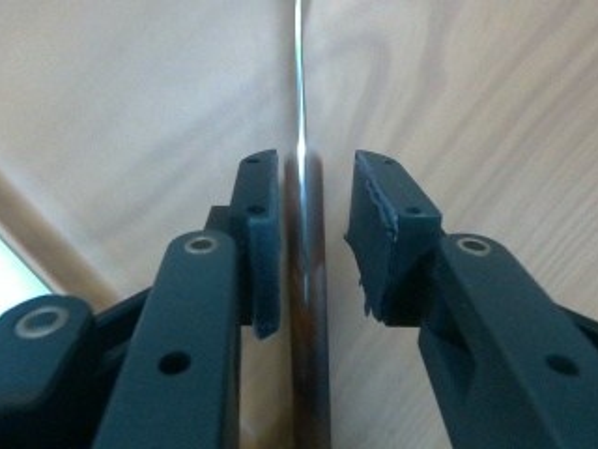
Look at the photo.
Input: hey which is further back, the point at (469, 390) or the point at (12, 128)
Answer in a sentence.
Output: Comparing the point at (469, 390) with the point at (12, 128), the object at greater depth is the point at (12, 128).
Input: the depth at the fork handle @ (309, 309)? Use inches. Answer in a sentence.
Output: The fork handle @ (309, 309) lies at roughly 4.6 inches from the camera.
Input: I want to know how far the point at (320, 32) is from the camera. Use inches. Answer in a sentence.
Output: From the look of it, the point at (320, 32) is 5.0 inches from the camera.
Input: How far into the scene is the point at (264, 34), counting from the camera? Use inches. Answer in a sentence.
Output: In camera coordinates, the point at (264, 34) has a depth of 4.9 inches.
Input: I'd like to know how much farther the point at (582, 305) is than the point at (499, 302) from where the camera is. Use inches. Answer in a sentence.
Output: The offset in depth of the point at (582, 305) relative to the point at (499, 302) is 2.8 inches.
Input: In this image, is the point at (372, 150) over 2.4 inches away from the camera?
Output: yep
